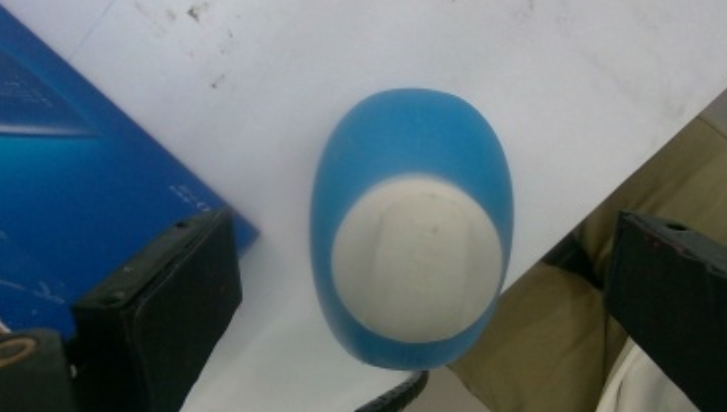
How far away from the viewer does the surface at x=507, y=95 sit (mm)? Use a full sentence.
The surface at x=507, y=95 sits 262 mm from the camera.

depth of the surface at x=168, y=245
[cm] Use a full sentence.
The surface at x=168, y=245 sits 8.2 cm from the camera.

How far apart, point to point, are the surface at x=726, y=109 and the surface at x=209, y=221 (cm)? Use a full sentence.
Between the surface at x=726, y=109 and the surface at x=209, y=221, the distance is 98.4 cm.

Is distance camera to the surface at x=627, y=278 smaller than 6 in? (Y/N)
Y

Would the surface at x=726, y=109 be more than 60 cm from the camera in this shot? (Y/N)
Y

